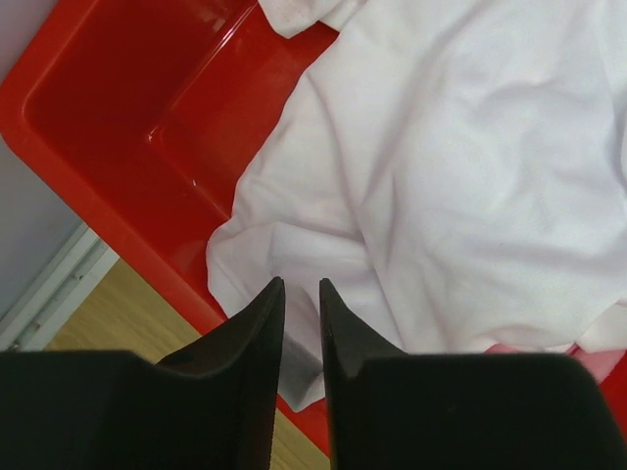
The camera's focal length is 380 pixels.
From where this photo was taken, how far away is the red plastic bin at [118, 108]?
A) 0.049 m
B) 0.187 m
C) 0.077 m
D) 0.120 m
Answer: B) 0.187 m
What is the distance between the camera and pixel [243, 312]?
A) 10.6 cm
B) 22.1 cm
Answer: A) 10.6 cm
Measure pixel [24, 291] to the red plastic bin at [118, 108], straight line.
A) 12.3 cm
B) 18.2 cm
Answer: B) 18.2 cm
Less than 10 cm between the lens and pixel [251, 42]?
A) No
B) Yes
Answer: A) No
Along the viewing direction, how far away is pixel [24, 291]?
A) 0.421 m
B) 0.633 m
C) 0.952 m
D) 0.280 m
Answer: D) 0.280 m
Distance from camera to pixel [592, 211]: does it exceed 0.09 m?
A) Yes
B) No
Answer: A) Yes
